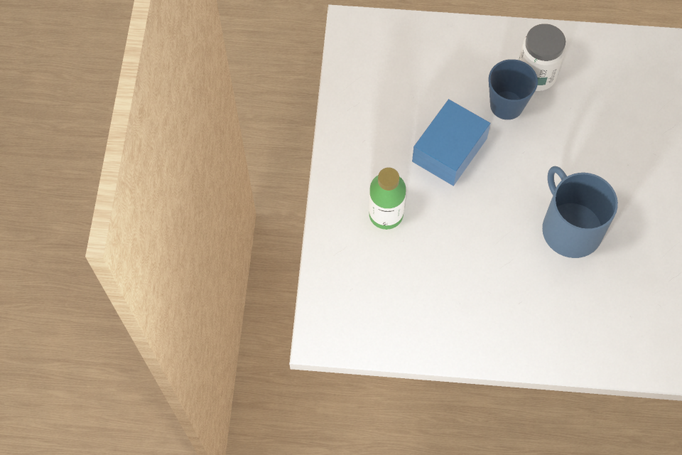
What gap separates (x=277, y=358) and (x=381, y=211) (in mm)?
982

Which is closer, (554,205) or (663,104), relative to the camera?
(554,205)

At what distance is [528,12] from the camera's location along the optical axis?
9.554ft

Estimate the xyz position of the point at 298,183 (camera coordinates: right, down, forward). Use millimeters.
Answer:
(-104, -107, 2720)

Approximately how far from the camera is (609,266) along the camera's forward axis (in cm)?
166.5

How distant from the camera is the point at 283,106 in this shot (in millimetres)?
2805

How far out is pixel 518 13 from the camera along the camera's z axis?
2.911 meters

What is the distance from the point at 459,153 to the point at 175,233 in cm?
44.1

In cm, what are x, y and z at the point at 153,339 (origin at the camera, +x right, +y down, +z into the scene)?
(-26.3, 15.6, 157.5)

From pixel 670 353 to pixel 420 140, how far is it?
0.477 m

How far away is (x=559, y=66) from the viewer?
1.738m

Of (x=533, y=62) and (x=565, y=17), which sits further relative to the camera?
(x=565, y=17)

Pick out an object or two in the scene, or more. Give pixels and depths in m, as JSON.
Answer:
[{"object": "bottle", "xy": [387, 199], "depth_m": 1.606}, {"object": "mug", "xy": [580, 210], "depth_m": 1.698}]

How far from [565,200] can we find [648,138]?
0.181m

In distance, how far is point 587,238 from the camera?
1.604m

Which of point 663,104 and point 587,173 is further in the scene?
point 663,104

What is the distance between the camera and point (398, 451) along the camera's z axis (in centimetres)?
245.6

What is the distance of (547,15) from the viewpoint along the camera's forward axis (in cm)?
290.8
